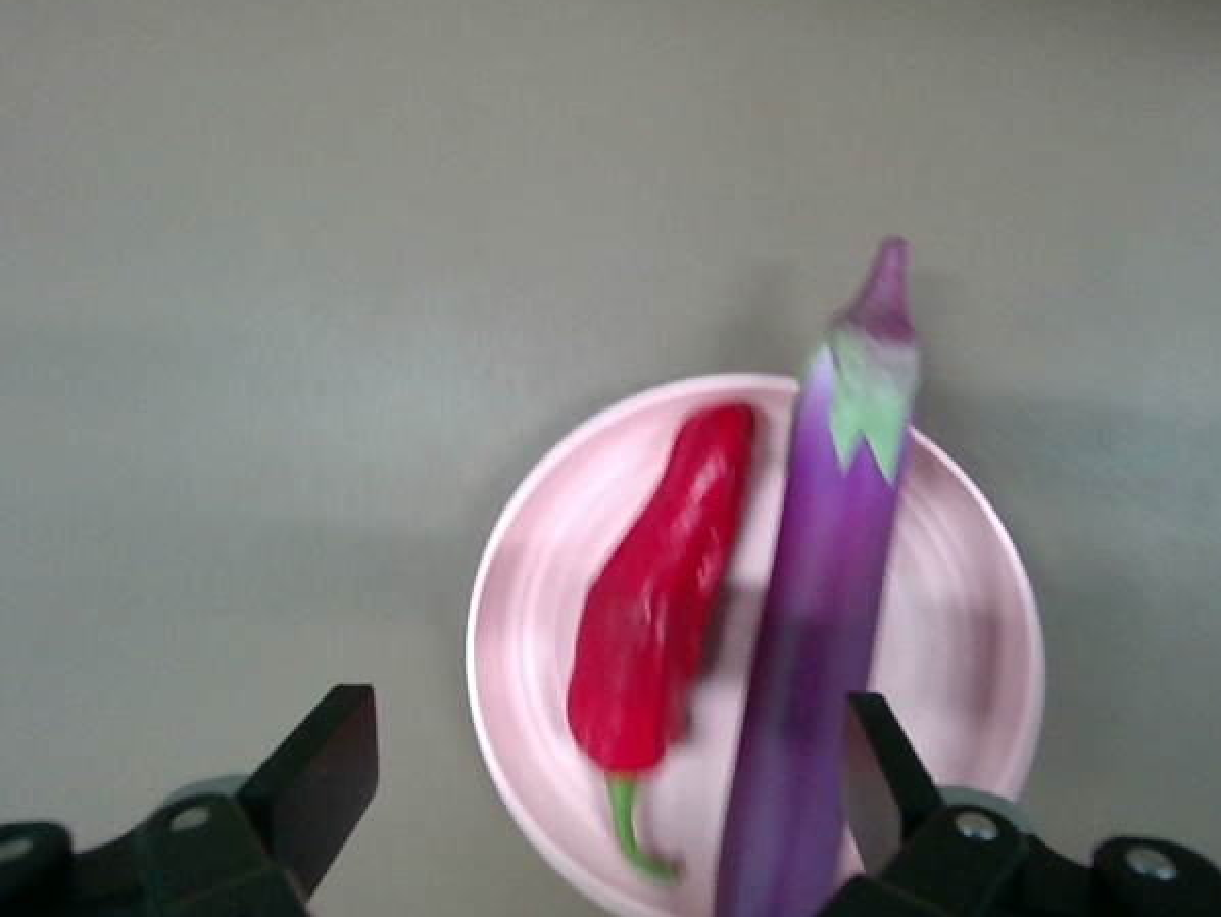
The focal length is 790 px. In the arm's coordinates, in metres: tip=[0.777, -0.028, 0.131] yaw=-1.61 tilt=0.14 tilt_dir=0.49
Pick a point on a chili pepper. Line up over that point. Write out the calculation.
Chili pepper: at (646, 611)
Spot straight below the gripper: (651, 635)
Error right in the image ≈ -0.001 m
Error up in the image ≈ 0.008 m
Image right, in the arm's axes = (cos(yaw), sin(yaw)) = (cos(-1.61), sin(-1.61)) = (-0.039, -0.999)
Image up, in the arm's axes = (-sin(yaw), cos(yaw)) = (0.999, -0.039)
Move = error right · image right + error up · image up = -0.001 · (-0.039, -0.999) + 0.008 · (0.999, -0.039) = (0.008, 0.001) m
Target = tip + move = (0.777, -0.028) + (0.008, 0.001) = (0.785, -0.027) m
Distance to move = √(0.008² + 0.001²) = 0.008 m
Lined up before moving (within 0.02 m)? 0.008 < 0.02, so yes
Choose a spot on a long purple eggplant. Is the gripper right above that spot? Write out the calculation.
Long purple eggplant: at (850, 440)
Spot straight below the gripper: (651, 635)
Error right in the image ≈ 0.062 m
Error up in the image ≈ 0.062 m
Image right, in the arm's axes = (cos(yaw), sin(yaw)) = (cos(-1.61), sin(-1.61)) = (-0.039, -0.999)
Image up, in the arm's axes = (-sin(yaw), cos(yaw)) = (0.999, -0.039)
Move = error right · image right + error up · image up = 0.062 · (-0.039, -0.999) + 0.062 · (0.999, -0.039) = (0.060, -0.064) m
Target = tip + move = (0.777, -0.028) + (0.060, -0.064) = (0.837, -0.092) m
Distance to move = √(0.060² + (-0.064)²) = 0.088 m
Lined up (within 0.02 m)? 0.088 ≥ 0.02, so no
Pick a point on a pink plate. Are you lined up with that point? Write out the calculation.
Pink plate: at (960, 654)
Spot straight below the gripper: (651, 635)
Error right in the image ≈ 0.110 m
Error up in the image ≈ -0.014 m
Image right, in the arm's axes = (cos(yaw), sin(yaw)) = (cos(-1.61), sin(-1.61)) = (-0.039, -0.999)
Image up, in the arm's axes = (-sin(yaw), cos(yaw)) = (0.999, -0.039)
Move = error right · image right + error up · image up = 0.110 · (-0.039, -0.999) + (-0.014) · (0.999, -0.039) = (-0.018, -0.109) m
Target = tip + move = (0.777, -0.028) + (-0.018, -0.109) = (0.759, -0.137) m
Distance to move = √((-0.018)² + (-0.109)²) = 0.110 m
Lined up (within 0.02 m)? 0.110 ≥ 0.02, so no
